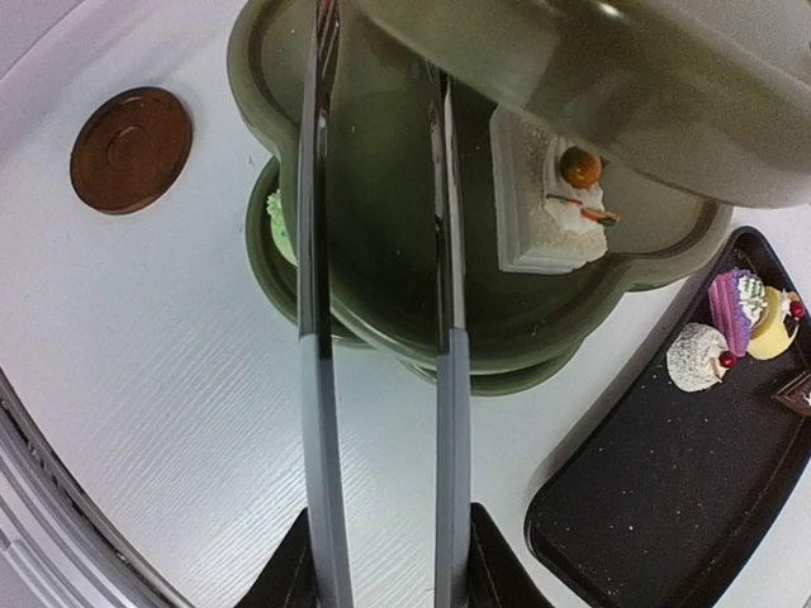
For a person facing the camera, which one is on their right, the purple cake located at <735, 305> or the white cake slice located at <545, 204>? -> the white cake slice
After a quarter turn to the right, which edge would the white cake slice located at <545, 204> be closer to, the bottom or top? -> bottom
Would shifting the gripper to the left, as the camera sees it, shrink its sideways misalignment with the yellow cake located at <773, 327>? -> no
